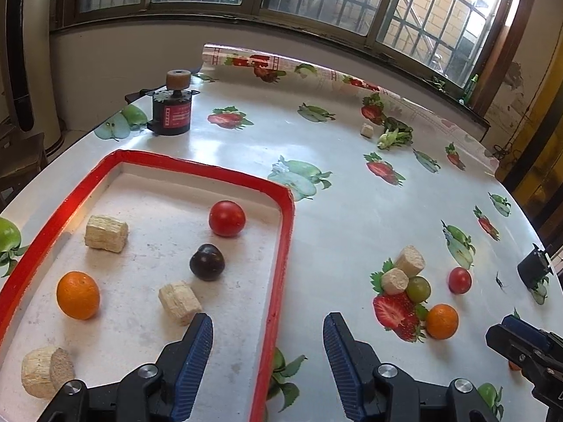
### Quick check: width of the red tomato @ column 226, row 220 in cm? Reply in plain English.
The red tomato @ column 226, row 220 has a width of 3.1 cm.

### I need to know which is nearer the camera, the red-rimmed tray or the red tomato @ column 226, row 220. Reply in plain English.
Of the red-rimmed tray and the red tomato @ column 226, row 220, the one in front from the camera's view is the red tomato.

